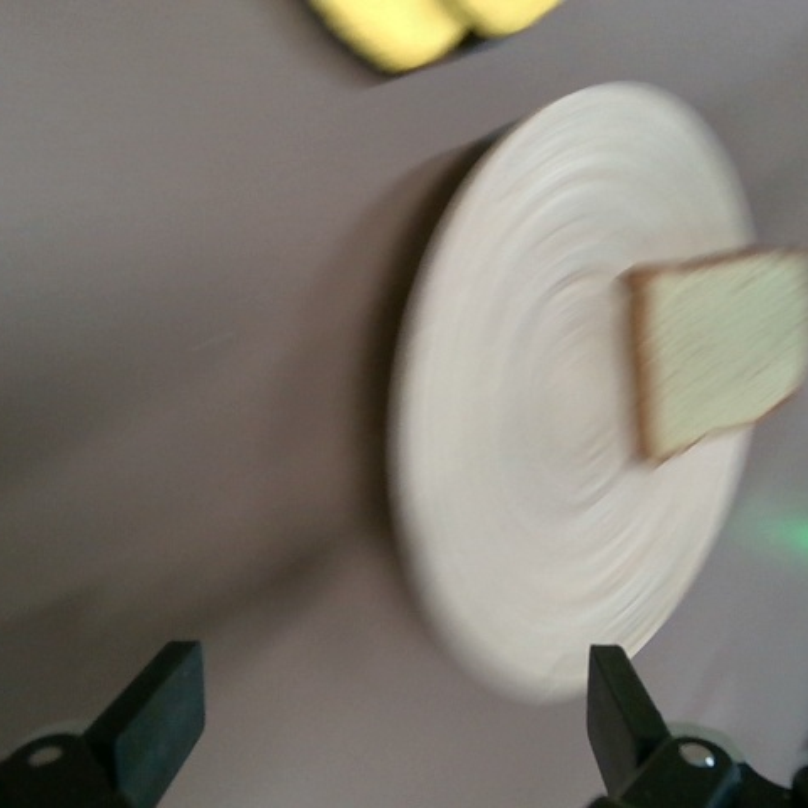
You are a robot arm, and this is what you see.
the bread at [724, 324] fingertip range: 32 cm
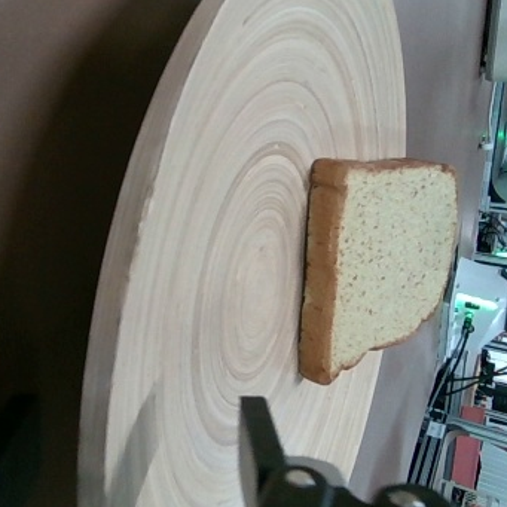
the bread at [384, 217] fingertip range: 20 cm
